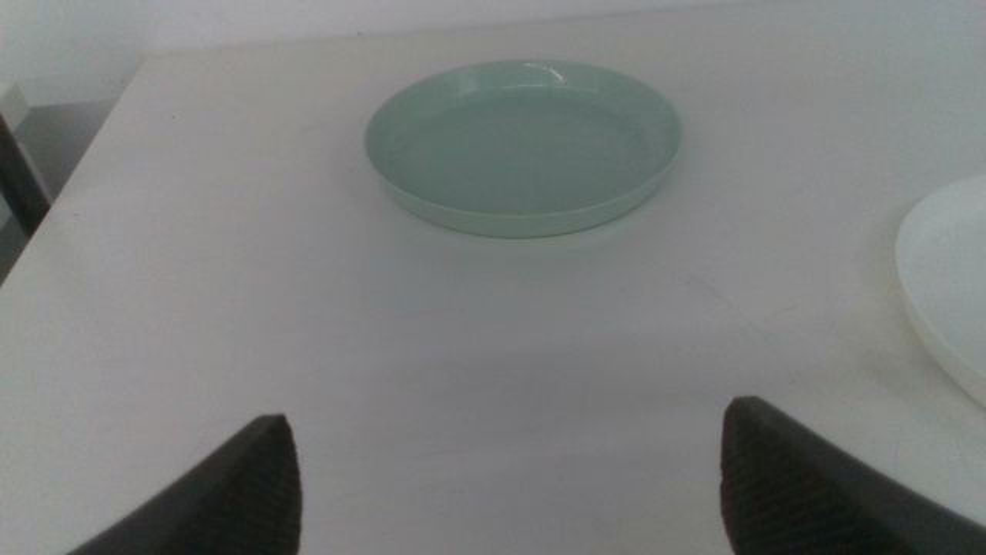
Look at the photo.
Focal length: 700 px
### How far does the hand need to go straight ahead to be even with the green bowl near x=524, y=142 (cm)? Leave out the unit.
33.6

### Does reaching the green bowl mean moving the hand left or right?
right

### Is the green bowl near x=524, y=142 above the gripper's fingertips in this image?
yes

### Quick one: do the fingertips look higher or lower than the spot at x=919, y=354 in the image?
lower

